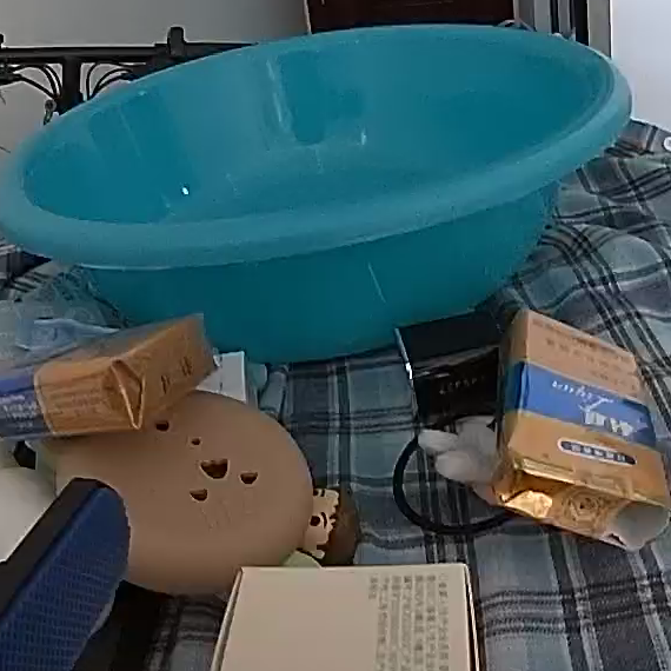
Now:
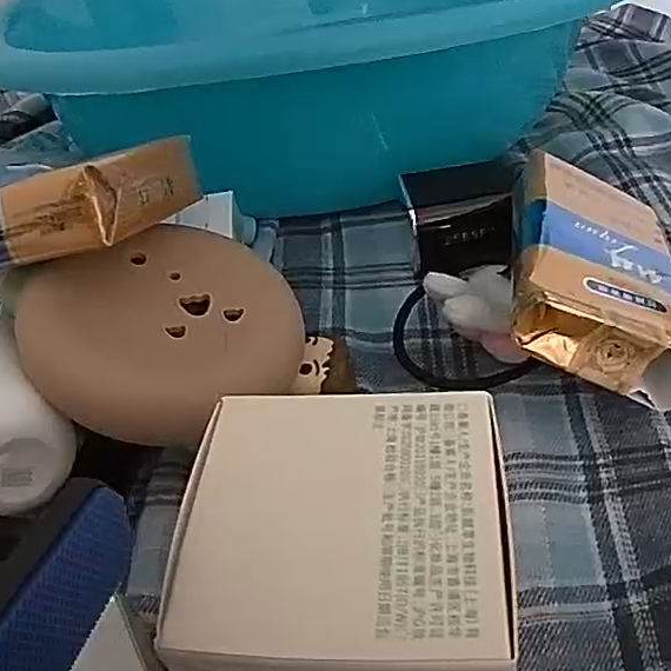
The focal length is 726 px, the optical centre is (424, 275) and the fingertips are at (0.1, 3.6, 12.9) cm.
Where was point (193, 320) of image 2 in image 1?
[214, 484]
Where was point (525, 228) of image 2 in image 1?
[507, 392]
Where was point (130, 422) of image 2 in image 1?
[161, 577]
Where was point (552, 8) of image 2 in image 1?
[533, 174]
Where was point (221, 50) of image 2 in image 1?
[230, 230]
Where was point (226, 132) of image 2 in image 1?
[236, 297]
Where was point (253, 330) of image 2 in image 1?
[267, 492]
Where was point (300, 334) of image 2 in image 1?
[309, 491]
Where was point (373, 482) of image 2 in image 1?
[367, 645]
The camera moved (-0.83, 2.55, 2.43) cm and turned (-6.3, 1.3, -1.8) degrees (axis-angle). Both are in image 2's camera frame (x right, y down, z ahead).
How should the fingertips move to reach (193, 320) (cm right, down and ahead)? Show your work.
Same point in image 1: (214, 484)
Lens distortion: too large to triangulate
Estimated depth ≈ 17.9 cm
Right of the camera ≈ -5.9 cm
Down from the camera ≈ 1.2 cm
Offset = (right, down, depth) - fingertips = (-5.9, 1.2, 17.9) - (0.1, 3.6, 12.9) = (-6.0, -2.4, 5.0) cm
Between the fingers? no
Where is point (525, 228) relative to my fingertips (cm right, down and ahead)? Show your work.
Same point in image 1: (507, 392)
Lens distortion: small
Without the rotation = (507, 392) rotated by (6.3, -1.3, 1.8) degrees = (487, 313)
Shift in y = 313 - 228 = 85 px
Pixels from centre = 313 - 275 = 38 px
Depth = (focal length × move down - pixels from centre × move ahead) / shift = (726 × 2.55 - 38 × 2.43) / 85 = (1851.3 - 92.34) / 85 = 1758.96 / 85 = 20.7 cm
Right of the camera = (x - centre x) × depth / focal length = (525 - 424) × 20.7 / 726 = 2.9 cm
Down from the camera = (y - centre y) × depth / focal length = (228 - 275) × 20.7 / 726 = -1.3 cm
Offset = (right, down, depth) - fingertips = (2.9, -1.3, 20.7) - (0.1, 3.6, 12.9) = (2.8, -4.9, 7.8) cm
Between the fingers? no
